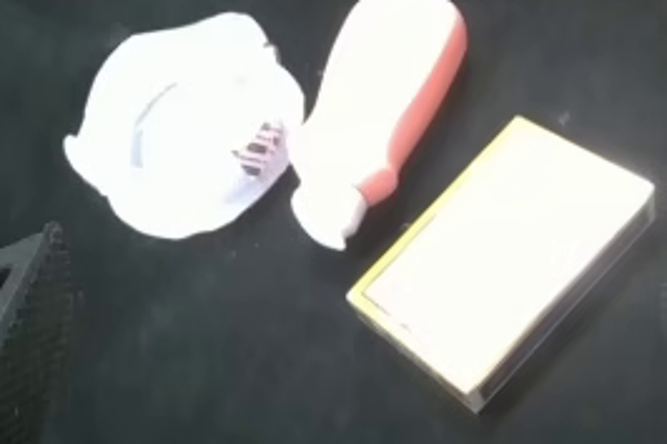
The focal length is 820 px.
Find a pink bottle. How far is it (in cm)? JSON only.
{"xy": [402, 38], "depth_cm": 33.3}
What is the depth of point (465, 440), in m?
0.275
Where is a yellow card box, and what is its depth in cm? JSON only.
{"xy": [475, 284], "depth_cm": 28.1}
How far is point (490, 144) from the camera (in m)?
0.326
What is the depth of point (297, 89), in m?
0.376
